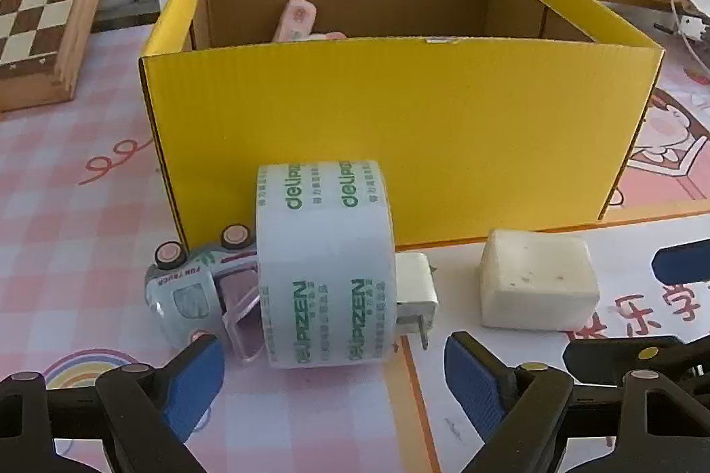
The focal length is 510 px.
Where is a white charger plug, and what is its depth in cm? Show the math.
Location: (414, 289)
Edges: (416, 252), (417, 332)
Apparent span = sqrt((417 - 416)^2 + (332 - 252)^2) = 80 px
Real span ≈ 3.6 cm
Distance from the camera = focal length * real span / apparent span = 510 * 3.6 / 80 = 22.9 cm
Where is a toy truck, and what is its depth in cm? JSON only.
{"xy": [192, 289], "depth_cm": 19.5}
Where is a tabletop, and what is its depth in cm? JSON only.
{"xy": [16, 228], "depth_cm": 27.2}
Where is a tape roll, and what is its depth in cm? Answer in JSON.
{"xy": [325, 262], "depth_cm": 16.3}
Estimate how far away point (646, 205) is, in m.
0.293
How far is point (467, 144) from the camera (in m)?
0.220
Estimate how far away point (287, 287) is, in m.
0.162
